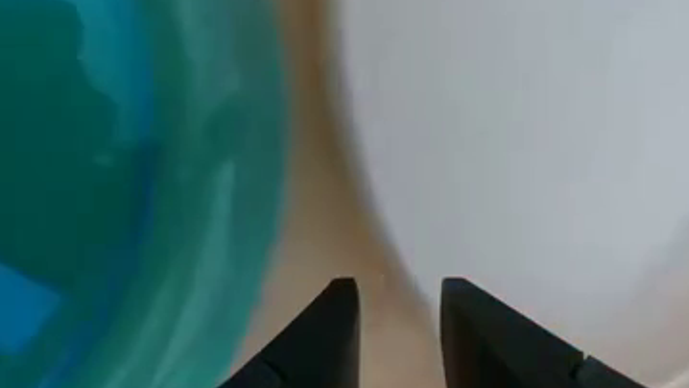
Tell me how far into the scene pixel [277, 360] sits, measured from the camera.
[a] 14 centimeters [b] 7 centimeters
=> b
How far is pixel [446, 287] from me, looking through this camera?
[a] 6 centimeters [b] 11 centimeters [c] 19 centimeters
=> b
Identify whichever of pixel [676, 248] and pixel [196, 273] lies farther from the camera.
[a] pixel [196, 273] [b] pixel [676, 248]
=> b
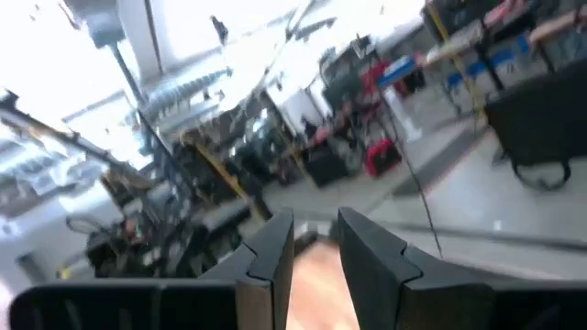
Tell me how far into the scene pixel [308, 195] sits, measured from the camera.
[a] 850 centimeters [b] 309 centimeters [c] 1411 centimeters [d] 512 centimeters
=> d
How far is pixel [322, 296] from me, looking through this camera?
[a] 55 centimeters [b] 27 centimeters
=> a
Identify whichever of pixel [334, 89] and pixel [86, 55] lies farther from the camera.
[a] pixel [334, 89] [b] pixel [86, 55]
=> a
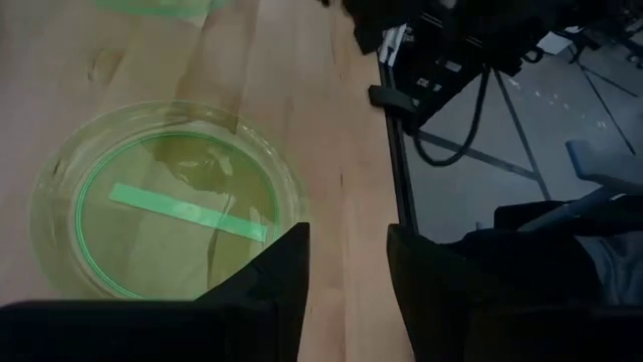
Tell me how far into the scene pixel [220, 28] sits, measured from the camera.
[a] 31 centimeters [b] 19 centimeters
=> a
How far is pixel [298, 253] from me, looking through this camera?
[a] 3 centimeters [b] 5 centimeters [c] 8 centimeters [d] 1 centimeter
=> c
Identify whichever of pixel [482, 171] and pixel [178, 218] lies farther from the camera.
[a] pixel [482, 171] [b] pixel [178, 218]
=> a
